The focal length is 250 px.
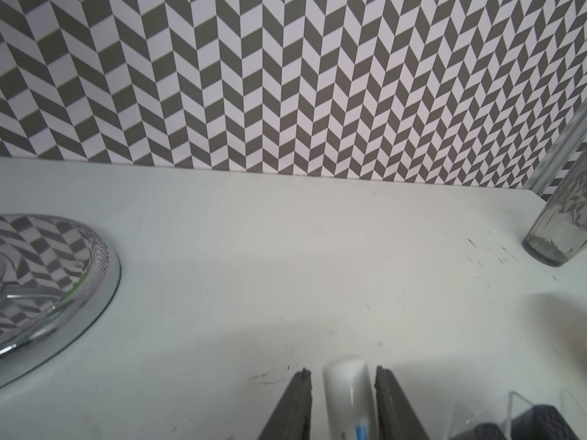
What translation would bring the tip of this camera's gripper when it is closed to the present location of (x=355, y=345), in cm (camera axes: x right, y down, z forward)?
(3.9, 4.7, 11.4)

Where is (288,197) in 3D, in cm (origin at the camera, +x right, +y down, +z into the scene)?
(-0.3, -3.0, 38.0)

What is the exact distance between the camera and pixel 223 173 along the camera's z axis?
42.4 cm

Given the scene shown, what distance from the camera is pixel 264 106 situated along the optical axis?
38.5cm

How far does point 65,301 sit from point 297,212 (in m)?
0.234

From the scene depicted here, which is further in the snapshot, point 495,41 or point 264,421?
point 495,41

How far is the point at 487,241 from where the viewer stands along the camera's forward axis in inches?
13.35

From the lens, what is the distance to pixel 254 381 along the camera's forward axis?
0.595 ft

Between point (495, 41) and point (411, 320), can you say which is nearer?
point (411, 320)

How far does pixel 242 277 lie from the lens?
0.256 m

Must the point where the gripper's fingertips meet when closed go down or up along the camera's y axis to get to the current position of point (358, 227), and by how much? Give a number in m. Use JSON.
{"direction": "up", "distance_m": 0.046}

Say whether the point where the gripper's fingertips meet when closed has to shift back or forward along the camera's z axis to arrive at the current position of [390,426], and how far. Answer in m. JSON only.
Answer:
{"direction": "back", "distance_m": 0.031}

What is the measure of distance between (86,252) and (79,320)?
6.6cm

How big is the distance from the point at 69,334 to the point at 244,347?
120mm

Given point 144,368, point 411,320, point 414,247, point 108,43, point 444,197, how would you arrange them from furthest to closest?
point 444,197 → point 108,43 → point 414,247 → point 411,320 → point 144,368

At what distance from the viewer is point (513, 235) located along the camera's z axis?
0.359 meters

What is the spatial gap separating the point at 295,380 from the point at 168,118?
389mm

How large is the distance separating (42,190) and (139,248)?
0.165 m

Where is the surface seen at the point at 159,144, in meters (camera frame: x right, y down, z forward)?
(-0.186, -0.100, 0.400)

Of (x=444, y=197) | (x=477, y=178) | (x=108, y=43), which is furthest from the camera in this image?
(x=477, y=178)

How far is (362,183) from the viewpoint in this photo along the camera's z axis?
425 millimetres

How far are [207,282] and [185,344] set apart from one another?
0.191ft

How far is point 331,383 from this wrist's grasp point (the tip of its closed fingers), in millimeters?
9

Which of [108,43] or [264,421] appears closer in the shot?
[264,421]

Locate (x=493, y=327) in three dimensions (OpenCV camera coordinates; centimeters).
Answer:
(20.9, 10.5, 22.2)

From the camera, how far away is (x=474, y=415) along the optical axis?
161mm

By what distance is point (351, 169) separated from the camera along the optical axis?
458 mm
